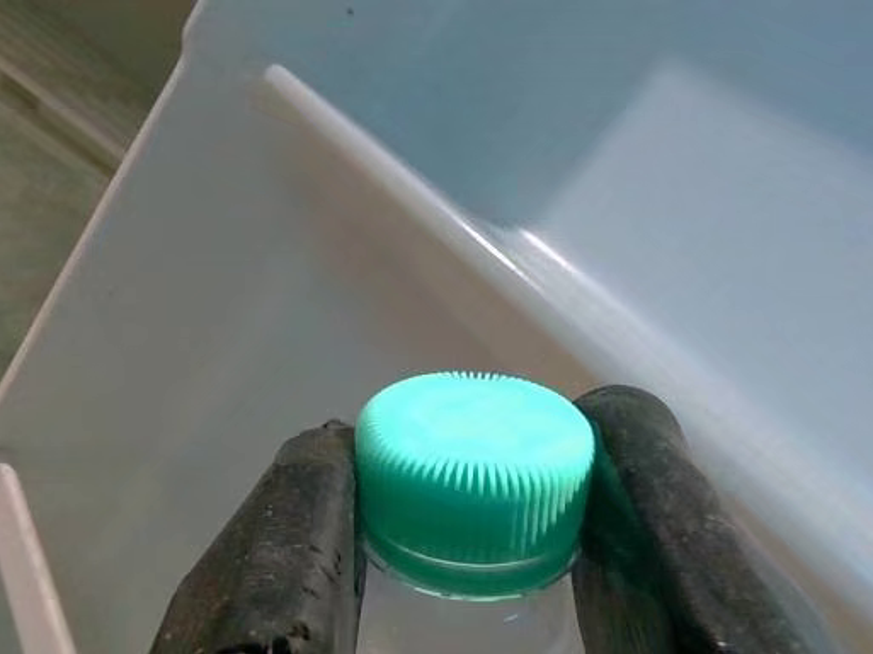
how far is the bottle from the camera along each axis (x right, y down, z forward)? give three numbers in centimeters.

[0.5, 1.9, 8.0]

